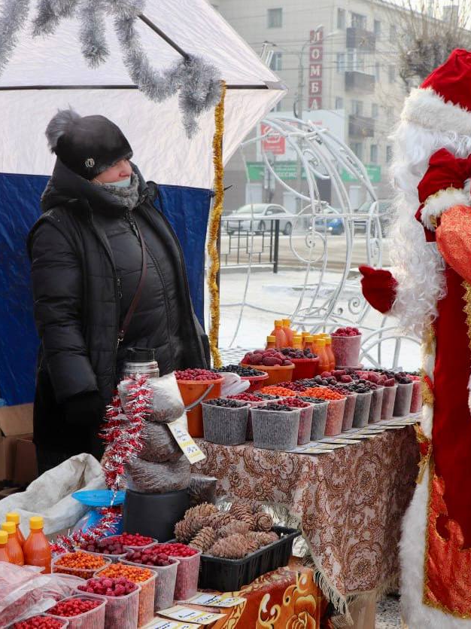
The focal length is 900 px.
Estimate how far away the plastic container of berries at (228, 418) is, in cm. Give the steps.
Edges: (203, 421), (248, 421)
Physical span: about 14.5 cm
Span in the image = 248 - 203 = 45 px
Distance from the camera = focal length * physical span / span in the image = 900 * 14.5 / 45 = 290.0 cm
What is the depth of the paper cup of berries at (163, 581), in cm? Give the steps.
Edges: (129, 548), (168, 608)
Physical span: about 17.4 cm
Span in the image = sqrt((168 - 129)^2 + (608 - 548)^2) = 72 px
Distance from the camera = focal length * physical span / span in the image = 900 * 17.4 / 72 = 217.5 cm
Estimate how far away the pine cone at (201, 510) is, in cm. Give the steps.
Edges: (182, 519), (217, 507)
Physical span: about 10.5 cm
Span in the image = sqrt((217 - 182)^2 + (519 - 507)^2) = 37 px
Distance from the camera = focal length * physical span / span in the image = 900 * 10.5 / 37 = 255.4 cm
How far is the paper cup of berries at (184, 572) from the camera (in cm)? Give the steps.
Edges: (165, 542), (189, 598)
Physical span: about 15.4 cm
Span in the image = sqrt((189 - 165)^2 + (598 - 542)^2) = 61 px
Distance from the camera = focal length * physical span / span in the image = 900 * 15.4 / 61 = 227.2 cm
